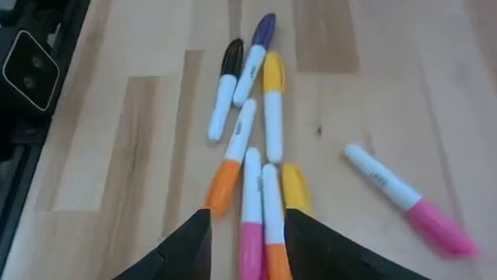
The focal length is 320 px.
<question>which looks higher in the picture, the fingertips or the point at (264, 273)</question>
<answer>the fingertips</answer>
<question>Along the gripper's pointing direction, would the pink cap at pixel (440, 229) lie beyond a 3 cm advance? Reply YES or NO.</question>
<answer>YES</answer>
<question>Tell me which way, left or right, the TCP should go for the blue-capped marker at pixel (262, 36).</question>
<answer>right</answer>
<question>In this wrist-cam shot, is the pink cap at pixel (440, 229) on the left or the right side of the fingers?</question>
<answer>right</answer>
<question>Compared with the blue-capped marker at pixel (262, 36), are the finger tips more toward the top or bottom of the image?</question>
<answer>bottom</answer>
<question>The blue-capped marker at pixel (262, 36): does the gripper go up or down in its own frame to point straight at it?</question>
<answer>up</answer>
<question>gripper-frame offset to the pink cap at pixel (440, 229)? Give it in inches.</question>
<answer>4.4 in to the right, 1.5 in down, 2.1 in forward</answer>
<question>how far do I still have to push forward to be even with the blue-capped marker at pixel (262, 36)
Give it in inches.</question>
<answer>6.5 in</answer>
